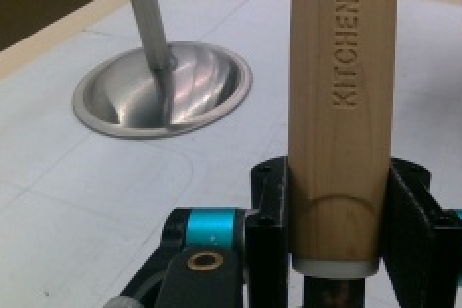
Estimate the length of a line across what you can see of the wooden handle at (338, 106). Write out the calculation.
Real size ≈ 2.1 cm
Edges: (291, 105), (390, 108)
Size in the image = √((390 − 291)² + (108 − 105)²) = 99 px
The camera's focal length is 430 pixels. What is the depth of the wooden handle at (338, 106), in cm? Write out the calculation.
Depth = focal length × real size / size in the image = 430 × 2.1 / 99 = 9.1 cm
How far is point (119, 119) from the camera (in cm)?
32.6
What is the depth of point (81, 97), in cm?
35.0
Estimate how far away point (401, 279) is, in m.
0.087
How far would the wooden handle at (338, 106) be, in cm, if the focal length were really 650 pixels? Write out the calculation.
Depth = focal length × real size / size in the image = 650 × 2.1 / 99 = 13.8 cm
